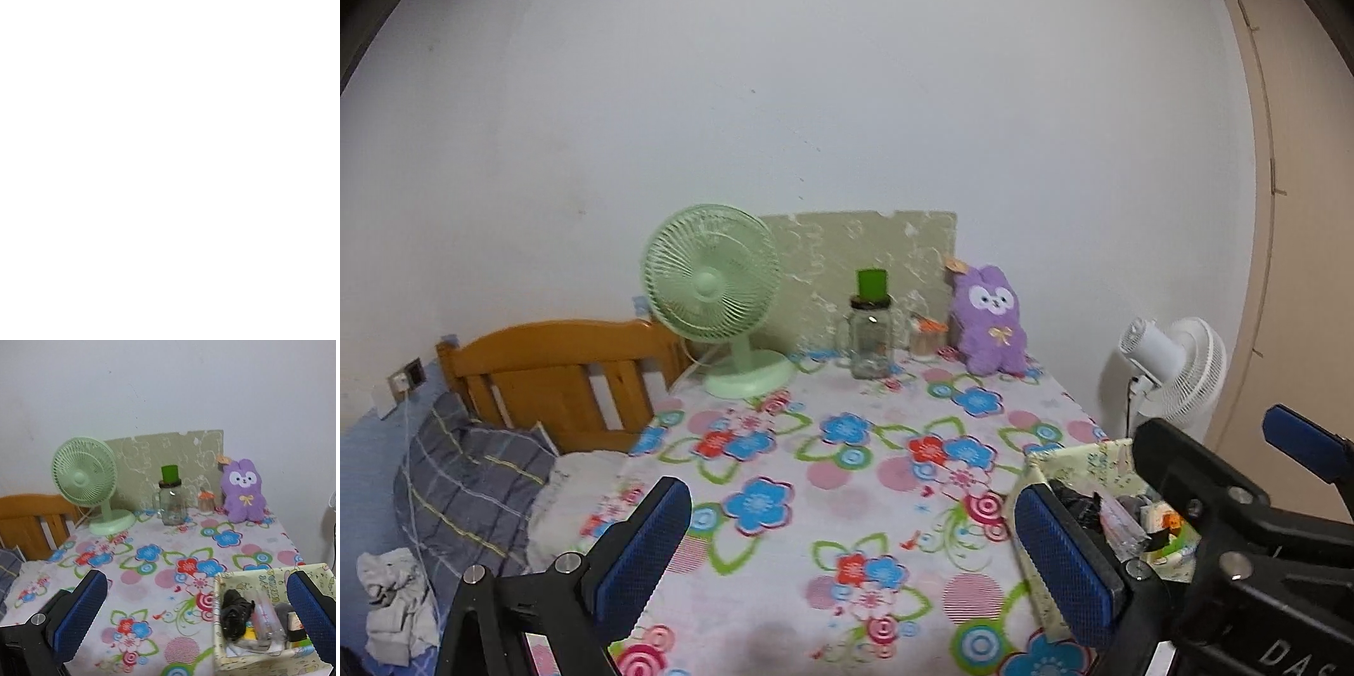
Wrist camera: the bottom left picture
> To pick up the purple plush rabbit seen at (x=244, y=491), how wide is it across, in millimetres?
approximately 124 millimeters
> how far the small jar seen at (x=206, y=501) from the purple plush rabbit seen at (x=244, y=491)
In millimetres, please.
approximately 134 millimeters
